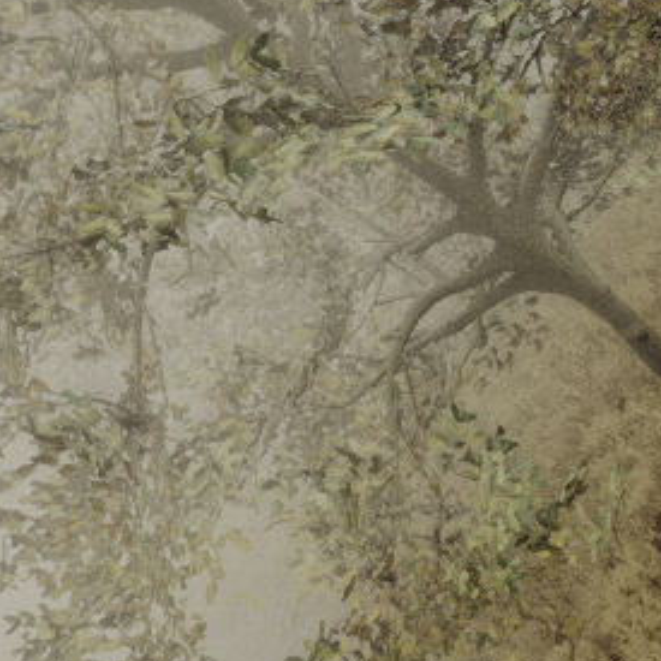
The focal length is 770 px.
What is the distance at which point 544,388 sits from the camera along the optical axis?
32.7ft

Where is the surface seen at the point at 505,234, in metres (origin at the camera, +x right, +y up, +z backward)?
(1.62, 0.88, -6.79)

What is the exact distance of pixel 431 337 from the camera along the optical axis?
7.52m

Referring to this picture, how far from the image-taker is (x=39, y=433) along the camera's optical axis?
14.8 feet

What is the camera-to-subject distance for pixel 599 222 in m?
11.3

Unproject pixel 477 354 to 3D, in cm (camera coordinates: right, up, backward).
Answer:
(246, -38, -1237)

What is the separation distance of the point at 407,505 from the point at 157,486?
1.94 meters

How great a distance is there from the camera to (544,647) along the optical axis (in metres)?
6.66

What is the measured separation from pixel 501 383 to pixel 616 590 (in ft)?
19.7

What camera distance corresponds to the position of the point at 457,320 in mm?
7103

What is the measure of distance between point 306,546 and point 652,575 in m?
11.1

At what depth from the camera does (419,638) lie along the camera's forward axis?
512 centimetres

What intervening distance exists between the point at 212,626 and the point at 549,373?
1348 cm

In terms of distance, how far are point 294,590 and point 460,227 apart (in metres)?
10.2

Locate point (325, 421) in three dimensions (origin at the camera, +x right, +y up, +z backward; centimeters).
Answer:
(0, -104, -894)

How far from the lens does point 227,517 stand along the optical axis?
728 inches

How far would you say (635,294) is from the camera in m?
8.49
